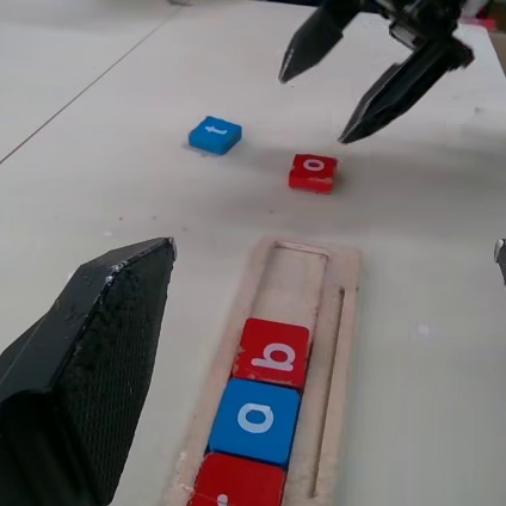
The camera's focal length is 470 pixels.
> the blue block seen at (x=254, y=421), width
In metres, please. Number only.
0.031
